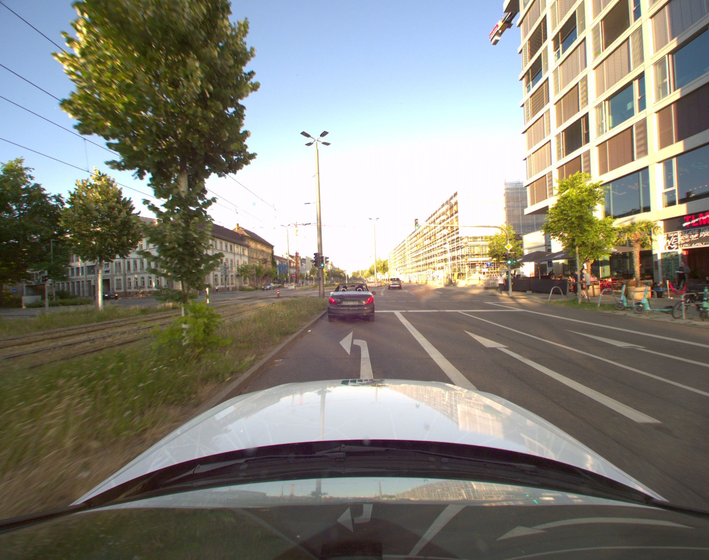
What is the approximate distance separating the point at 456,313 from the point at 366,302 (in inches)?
171

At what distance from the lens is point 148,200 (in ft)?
14.5

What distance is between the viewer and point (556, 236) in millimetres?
14533

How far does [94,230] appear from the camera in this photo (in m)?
15.2

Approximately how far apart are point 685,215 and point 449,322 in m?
18.6

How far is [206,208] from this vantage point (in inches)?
187

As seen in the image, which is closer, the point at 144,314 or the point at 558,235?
the point at 144,314

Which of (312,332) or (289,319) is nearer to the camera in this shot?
(312,332)

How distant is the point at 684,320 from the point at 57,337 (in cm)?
1946

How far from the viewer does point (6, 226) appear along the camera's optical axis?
1194 inches

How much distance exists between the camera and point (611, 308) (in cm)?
1148

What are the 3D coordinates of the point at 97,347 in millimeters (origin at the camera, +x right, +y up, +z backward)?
(-6057, -1582, -6125)

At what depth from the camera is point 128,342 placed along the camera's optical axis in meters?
6.71

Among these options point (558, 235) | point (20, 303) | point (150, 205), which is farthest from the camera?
point (20, 303)

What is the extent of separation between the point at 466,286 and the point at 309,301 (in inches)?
1165

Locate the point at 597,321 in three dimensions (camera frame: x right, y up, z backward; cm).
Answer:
(795, -143, -886)

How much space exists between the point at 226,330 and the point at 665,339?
10301 millimetres

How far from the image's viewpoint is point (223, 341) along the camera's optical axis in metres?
4.73

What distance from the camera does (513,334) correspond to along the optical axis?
6.97 metres

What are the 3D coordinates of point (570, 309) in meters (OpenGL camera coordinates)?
(9.79, -1.41, -12.32)

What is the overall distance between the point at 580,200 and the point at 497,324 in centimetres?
913

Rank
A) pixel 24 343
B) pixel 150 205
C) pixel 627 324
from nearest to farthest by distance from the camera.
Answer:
pixel 150 205
pixel 24 343
pixel 627 324
